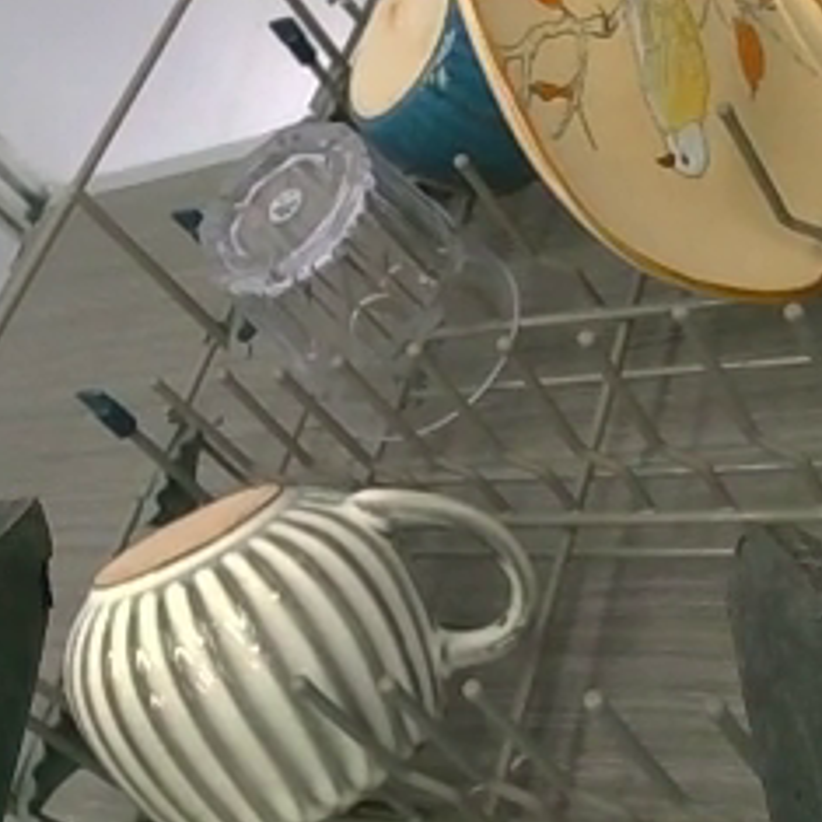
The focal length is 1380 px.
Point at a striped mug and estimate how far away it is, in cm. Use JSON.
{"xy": [257, 655], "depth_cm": 34.1}
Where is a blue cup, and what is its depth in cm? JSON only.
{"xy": [421, 96], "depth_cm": 47.1}
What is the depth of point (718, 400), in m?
0.460
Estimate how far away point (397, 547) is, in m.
0.378
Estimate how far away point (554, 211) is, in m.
0.535
